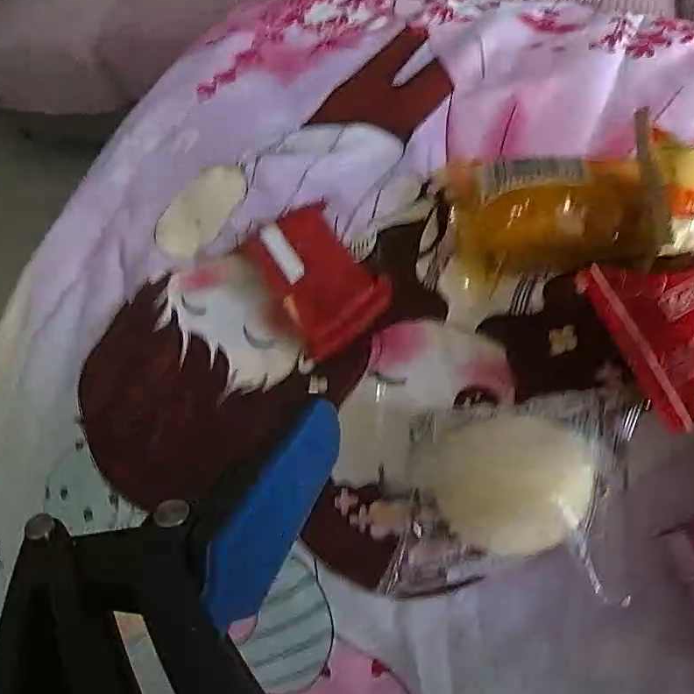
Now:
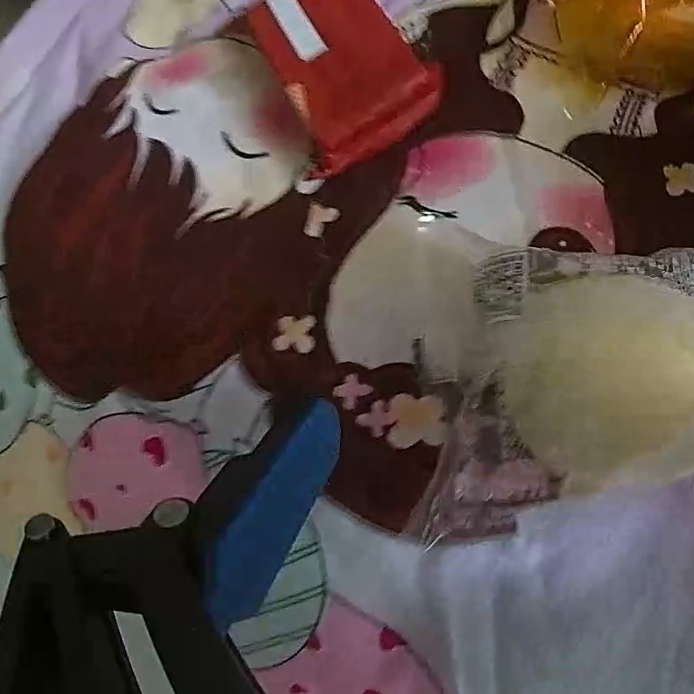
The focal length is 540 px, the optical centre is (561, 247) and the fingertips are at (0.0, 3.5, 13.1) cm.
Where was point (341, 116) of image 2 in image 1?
[319, 322]
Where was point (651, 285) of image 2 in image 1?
[533, 421]
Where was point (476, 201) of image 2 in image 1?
[419, 370]
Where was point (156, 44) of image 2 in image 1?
[181, 254]
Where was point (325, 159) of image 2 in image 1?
[313, 350]
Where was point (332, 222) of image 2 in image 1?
[324, 389]
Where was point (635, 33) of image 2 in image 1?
[509, 245]
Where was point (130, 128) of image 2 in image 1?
[173, 323]
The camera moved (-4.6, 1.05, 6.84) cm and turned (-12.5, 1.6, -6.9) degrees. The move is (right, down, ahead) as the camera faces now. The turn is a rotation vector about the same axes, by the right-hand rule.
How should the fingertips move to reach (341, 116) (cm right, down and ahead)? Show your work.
Same point in image 1: (319, 322)
Lens distortion: too large to triangulate
Depth ≈ 14.5 cm
Right of the camera ≈ -6.4 cm
Down from the camera ≈ -3.8 cm
Offset = (right, down, depth) - fingertips = (-6.4, -3.8, 14.5) - (0.0, 3.5, 13.1) = (-6.4, -7.3, 1.4) cm
Between the fingers? no
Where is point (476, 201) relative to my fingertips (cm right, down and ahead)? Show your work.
Same point in image 1: (419, 370)
Lens distortion: too large to triangulate
Depth ≈ 16.0 cm
Right of the camera = (x - centre x) * depth / focal length = (476 - 561) * 16.0 / 540 = -2.5 cm
Down from the camera = (y - centre y) * depth / focal length = (201 - 247) * 16.0 / 540 = -1.4 cm
Offset = (right, down, depth) - fingertips = (-2.5, -1.4, 16.0) - (0.0, 3.5, 13.1) = (-2.5, -4.9, 2.9) cm
Between the fingers? no
